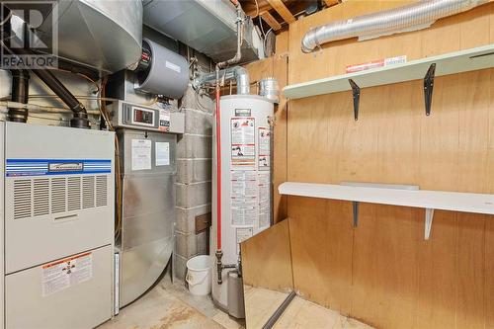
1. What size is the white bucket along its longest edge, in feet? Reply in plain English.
My estimate is 0.9 ft.
